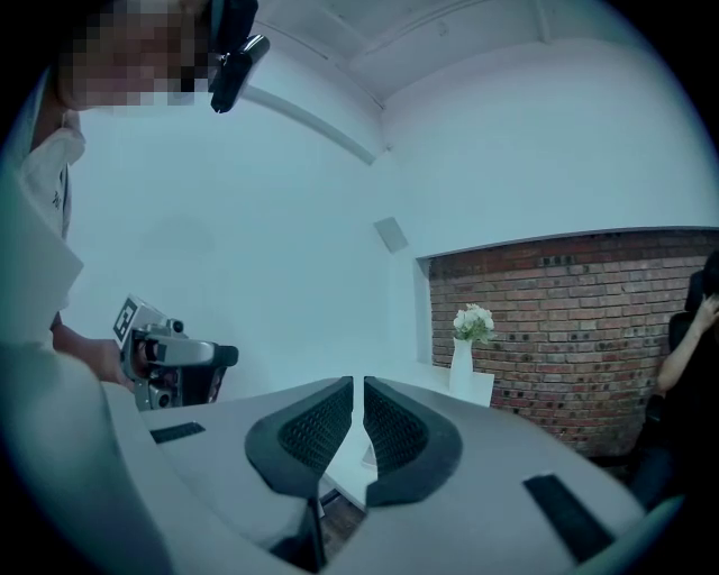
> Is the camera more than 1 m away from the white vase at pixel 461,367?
Nope
